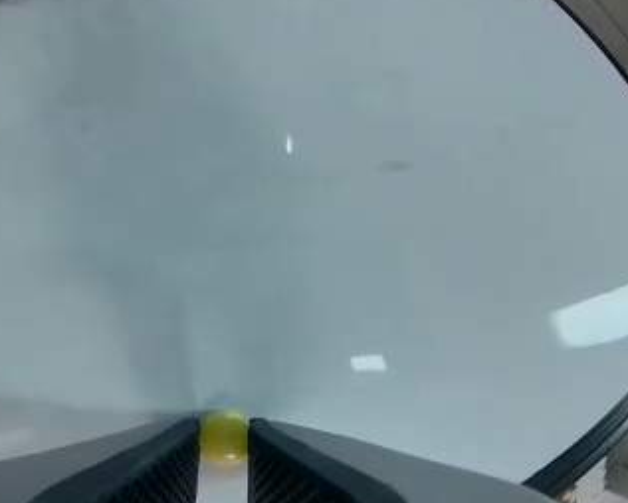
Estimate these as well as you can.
Camera distance of the surface at (345,38), in cm? No need to be exact. Don't use digits. -> seventeen centimetres
what is distance of the surface at (367,165) to the camera
Measure in cm. No need to be exact. Don't use digits. -> fourteen centimetres
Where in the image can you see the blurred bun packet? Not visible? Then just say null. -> null
Find the large glossy white whiteboard and give the pixel. Not visible? Then just say null. -> (284,159)
